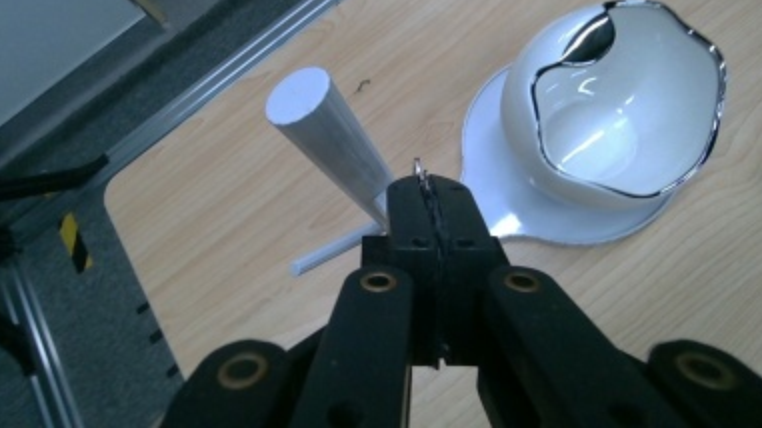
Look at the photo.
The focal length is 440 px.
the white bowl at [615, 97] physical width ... 13 cm
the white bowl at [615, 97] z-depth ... 33 cm
